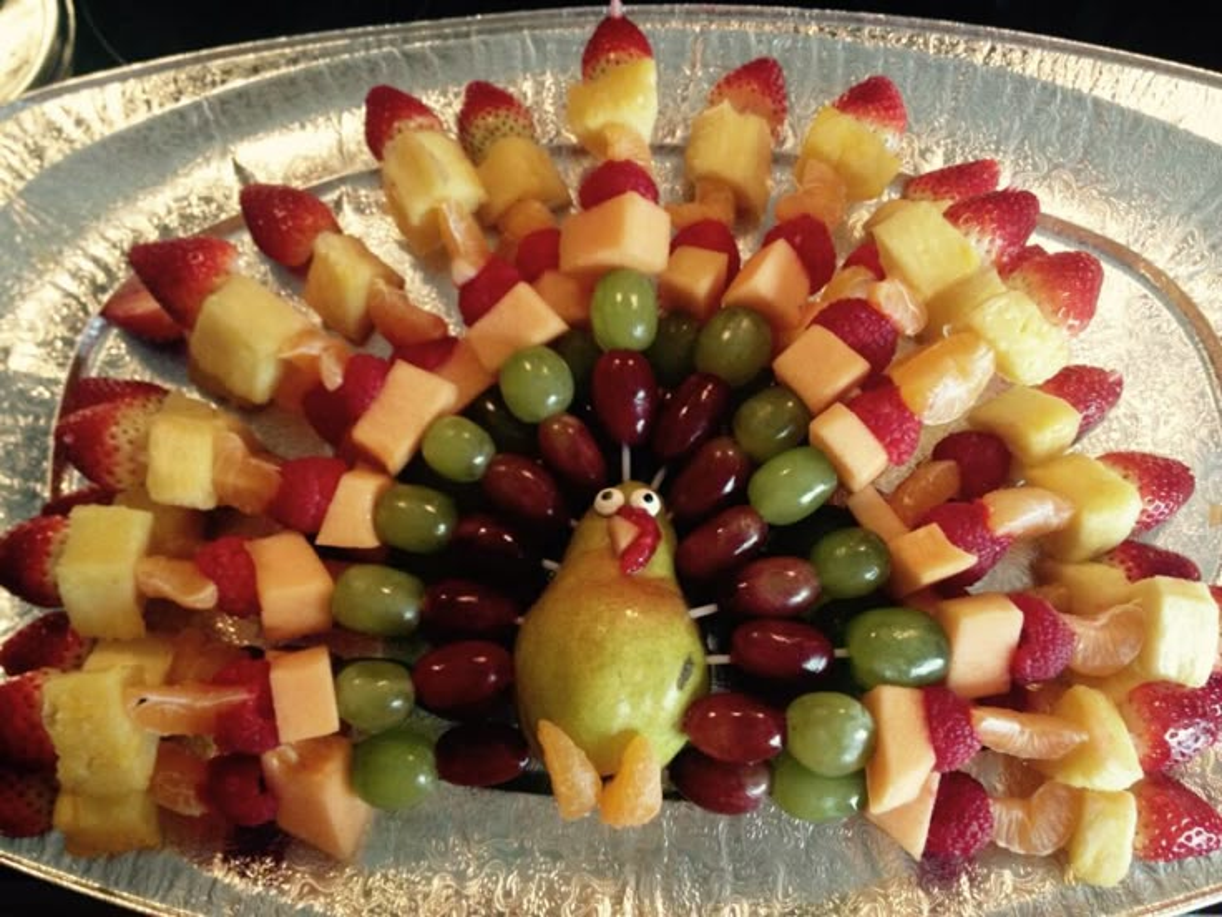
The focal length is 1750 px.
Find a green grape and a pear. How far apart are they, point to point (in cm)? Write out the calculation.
Green grape: pixel (897, 648), depth: about 52.8 cm
Pear: pixel (613, 642), depth: about 51.7 cm
Difference in the image plane: about 8.6 cm
Depth difference = 52.8 - 51.7 = 1.1 cm
Straight-line distance = sqrt(difference in the image plane^2 + depth difference^2) = sqrt(8.6^2 + 1.1^2) = 8.7 cm
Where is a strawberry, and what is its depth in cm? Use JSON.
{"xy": [183, 271], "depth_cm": 59.1}
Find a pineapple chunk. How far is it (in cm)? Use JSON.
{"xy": [103, 570], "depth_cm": 53.6}
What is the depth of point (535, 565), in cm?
56.1
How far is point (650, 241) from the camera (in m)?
0.580
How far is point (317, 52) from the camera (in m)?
0.695
